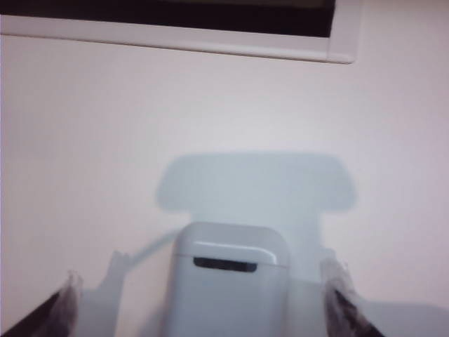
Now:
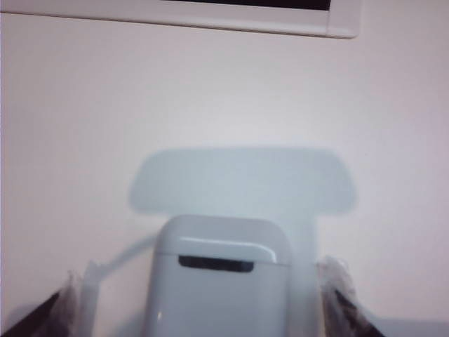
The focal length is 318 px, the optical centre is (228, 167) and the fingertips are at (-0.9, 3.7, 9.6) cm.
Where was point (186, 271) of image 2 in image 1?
[200, 271]
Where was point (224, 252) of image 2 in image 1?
[231, 254]
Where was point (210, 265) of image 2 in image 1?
[220, 266]
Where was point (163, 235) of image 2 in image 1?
[180, 239]
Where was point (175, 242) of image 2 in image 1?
[191, 246]
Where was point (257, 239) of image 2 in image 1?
[260, 244]
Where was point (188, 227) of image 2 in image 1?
[202, 233]
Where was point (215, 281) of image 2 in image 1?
[224, 280]
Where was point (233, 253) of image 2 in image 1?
[240, 255]
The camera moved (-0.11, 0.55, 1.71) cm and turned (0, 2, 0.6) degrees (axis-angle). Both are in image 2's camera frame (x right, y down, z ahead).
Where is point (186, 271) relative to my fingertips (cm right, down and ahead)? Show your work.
Match in image 1: (200, 271)
Lens distortion: small
Corrected for the turn = (200, 271) rotated by (0, -2, -0.6) degrees = (190, 272)
Parallax in x = 190 - 186 = 4 px, too small to triangulate
Depth by eye ≈ 9.3 cm
Right of the camera = (x - centre x) · depth / focal length = (186 - 228) · 9.3 / 318 = -1.2 cm
Down from the camera = (y - centre y) · depth / focal length = (271 - 167) · 9.3 / 318 = 3.0 cm
Offset = (right, down, depth) - fingertips = (-1.2, 3.0, 9.3) - (-0.9, 3.7, 9.6) = (-0.3, -0.7, -0.3) cm
Between the fingers? yes
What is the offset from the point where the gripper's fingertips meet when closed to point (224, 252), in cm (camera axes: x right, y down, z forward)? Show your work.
Match in image 1: (231, 254)
Lens distortion: small
Corrected for the turn = (231, 254) rotated by (0, -2, -0.6) degrees = (221, 254)
Parallax in x = 221 - 224 = -3 px, too small to triangulate
Depth by eye ≈ 9.4 cm
Right of the camera = (x - centre x) · depth / focal length = (224 - 228) · 9.4 / 318 = -0.1 cm
Down from the camera = (y - centre y) · depth / focal length = (252 - 167) · 9.4 / 318 = 2.5 cm
Offset = (right, down, depth) - fingertips = (-0.1, 2.5, 9.4) - (-0.9, 3.7, 9.6) = (0.8, -1.2, -0.2) cm
Between the fingers? maybe
